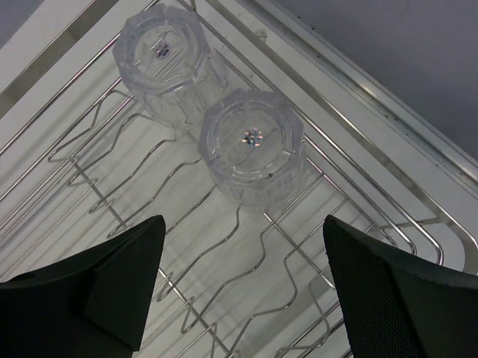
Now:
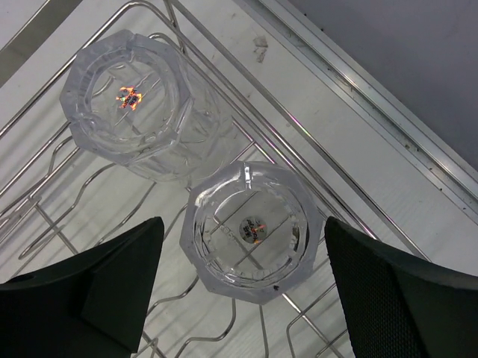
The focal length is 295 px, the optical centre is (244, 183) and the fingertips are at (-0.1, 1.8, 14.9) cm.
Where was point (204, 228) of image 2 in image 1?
[215, 137]
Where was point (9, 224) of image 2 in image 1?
[56, 179]
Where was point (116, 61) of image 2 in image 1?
[154, 26]
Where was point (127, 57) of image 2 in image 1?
[161, 23]
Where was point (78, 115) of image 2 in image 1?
[124, 62]
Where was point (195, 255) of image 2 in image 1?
[209, 156]
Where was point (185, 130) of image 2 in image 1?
[202, 72]
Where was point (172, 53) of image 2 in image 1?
[194, 18]
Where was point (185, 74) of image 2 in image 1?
[203, 33]
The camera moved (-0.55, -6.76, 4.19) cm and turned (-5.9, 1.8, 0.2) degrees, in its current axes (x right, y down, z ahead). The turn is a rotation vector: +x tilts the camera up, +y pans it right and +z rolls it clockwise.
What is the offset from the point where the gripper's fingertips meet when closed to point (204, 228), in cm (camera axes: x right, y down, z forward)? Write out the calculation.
Match in image 1: (215, 137)
Lens distortion: small
Corrected for the turn = (215, 137) rotated by (5.9, -1.8, -0.2) degrees = (205, 105)
Shift in y = 105 - 228 = -123 px
Pixels from centre = 105 - 183 = -78 px
Depth = (focal length * move down - pixels from centre * move ahead) / shift = (295 * (-6.76) - (-78) * 4.19) / (-123) = (-1994.2 - (-326.82)) / (-123) = -1667.38 / (-123) = 13.6 cm
Right of the camera = (x - centre x) * depth / focal length = (204 - 244) * 13.6 / 295 = -1.8 cm
Down from the camera = (y - centre y) * depth / focal length = (228 - 183) * 13.6 / 295 = 2.1 cm
From the fingertips = (right, down, depth) - fingertips = (-1.8, 2.1, 13.6) - (-0.1, 1.8, 14.9) = (-1.7, 0.3, -1.3) cm
Between the fingers? yes
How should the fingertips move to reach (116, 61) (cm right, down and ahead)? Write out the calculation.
Match in image 1: (154, 26)
Lens distortion: small
Corrected for the turn = (154, 26) rotated by (5.9, -1.8, -0.2) degrees = (137, -17)
Shift in y = -17 - 61 = -78 px
Pixels from centre = -17 - 183 = -200 px
Depth = (focal length * move down - pixels from centre * move ahead) / shift = (295 * (-6.76) - (-200) * 4.19) / (-78) = (-1994.2 - (-838)) / (-78) = -1156.2 / (-78) = 14.8 cm
Right of the camera: about -6.5 cm
Down from the camera: about -6.2 cm
From the fingertips = (right, down, depth) - fingertips = (-6.5, -6.2, 14.8) - (-0.1, 1.8, 14.9) = (-6.4, -8.0, -0.1) cm
Between the fingers? no
